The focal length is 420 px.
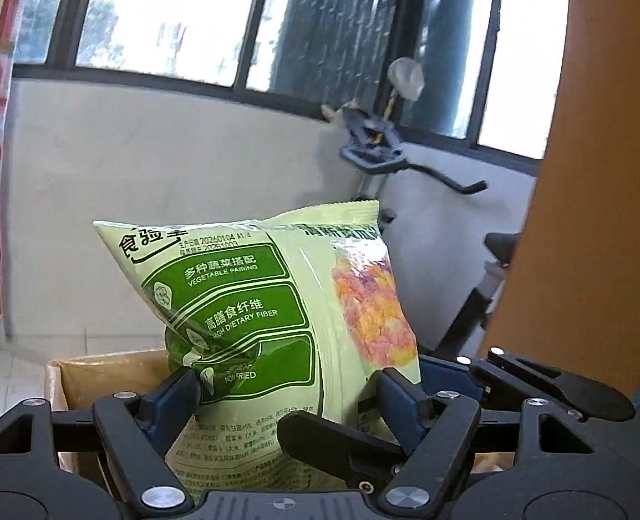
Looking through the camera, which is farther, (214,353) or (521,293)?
(521,293)

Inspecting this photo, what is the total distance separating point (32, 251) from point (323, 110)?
138.5 centimetres

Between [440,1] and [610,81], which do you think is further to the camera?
[440,1]

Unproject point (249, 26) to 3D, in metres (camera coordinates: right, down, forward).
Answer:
(-0.282, -1.012, 1.579)

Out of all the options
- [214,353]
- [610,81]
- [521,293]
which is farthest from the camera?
[521,293]

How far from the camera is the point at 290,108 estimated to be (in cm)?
176.0

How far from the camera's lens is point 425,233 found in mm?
1574

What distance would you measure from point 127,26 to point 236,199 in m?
0.869

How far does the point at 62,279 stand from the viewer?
54.11 inches

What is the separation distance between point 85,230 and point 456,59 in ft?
5.608

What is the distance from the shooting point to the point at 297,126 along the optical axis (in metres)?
1.701

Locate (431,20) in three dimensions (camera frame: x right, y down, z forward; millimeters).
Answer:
(567, -1174, 1749)

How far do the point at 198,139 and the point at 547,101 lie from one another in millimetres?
1316

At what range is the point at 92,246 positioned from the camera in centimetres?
141.1

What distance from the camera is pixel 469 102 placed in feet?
5.189

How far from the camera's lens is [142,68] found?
1430 millimetres

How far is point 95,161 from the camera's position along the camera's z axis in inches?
52.33
